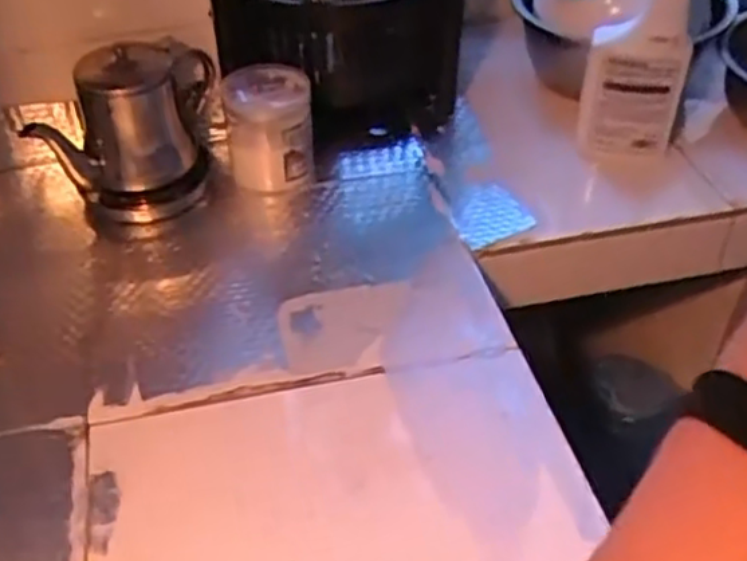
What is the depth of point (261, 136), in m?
0.782
